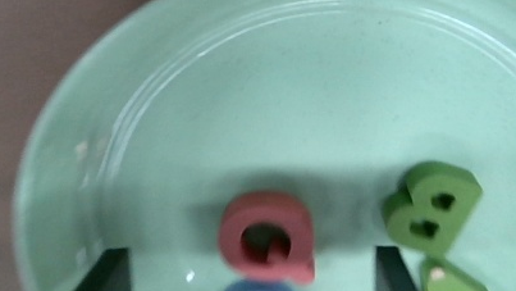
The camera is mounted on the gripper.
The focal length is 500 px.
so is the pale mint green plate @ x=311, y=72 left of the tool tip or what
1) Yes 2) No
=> 2
